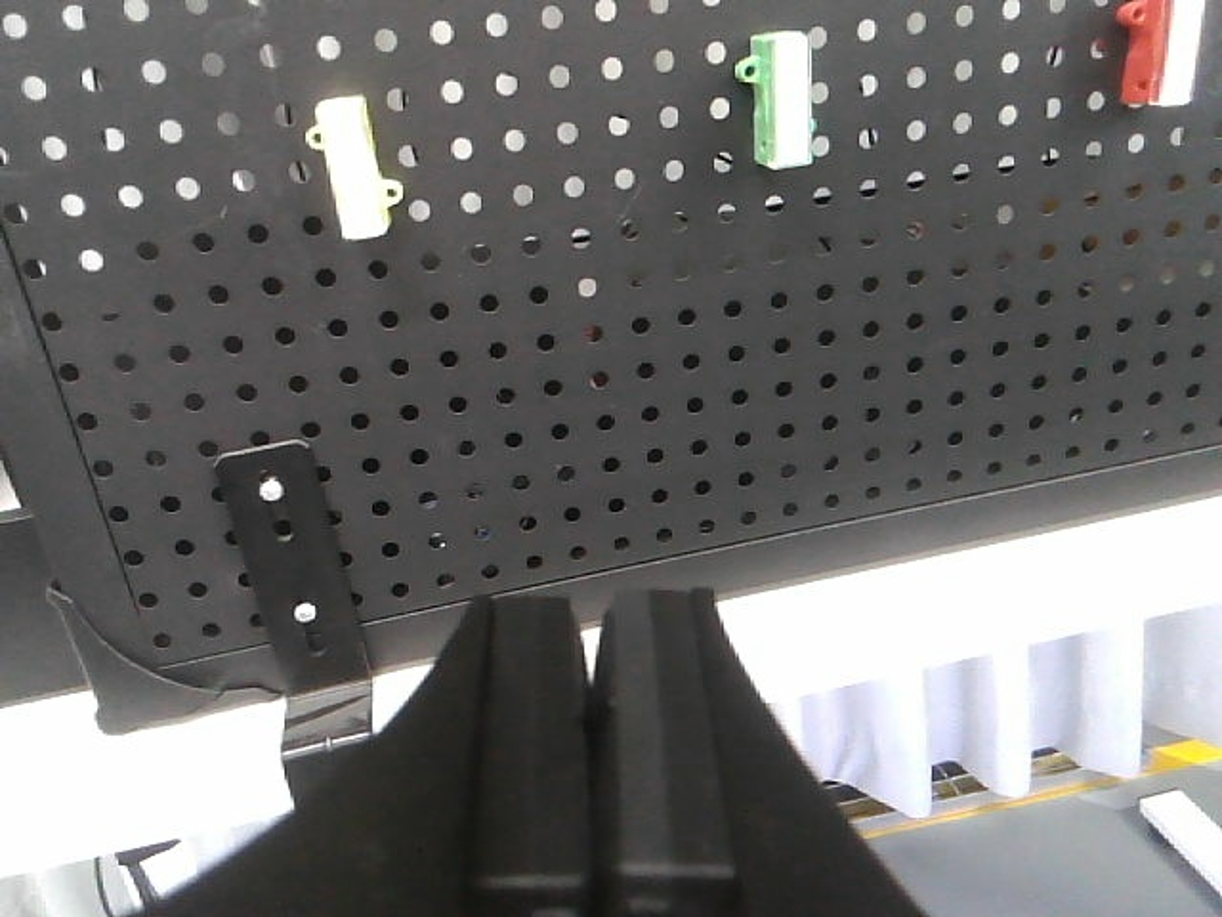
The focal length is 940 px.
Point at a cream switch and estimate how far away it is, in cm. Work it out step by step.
Position in the image: (356, 167)
Edges: (330, 99), (381, 235)
Size in pixels = sqrt((381 - 330)^2 + (235 - 99)^2) = 145 px
Real size: about 3.9 cm
Distance from the camera = focal length * real size / size in pixels = 940 * 3.9 / 145 = 25.3 cm
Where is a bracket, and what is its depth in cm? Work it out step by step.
Position in the image: (291, 556)
Edges: (261, 445), (334, 738)
Size in pixels = sqrt((334 - 261)^2 + (738 - 445)^2) = 302 px
Real size: about 9.9 cm
Distance from the camera = focal length * real size / size in pixels = 940 * 9.9 / 302 = 30.8 cm
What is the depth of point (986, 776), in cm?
131.8
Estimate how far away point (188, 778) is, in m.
0.317
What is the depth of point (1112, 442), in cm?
36.1
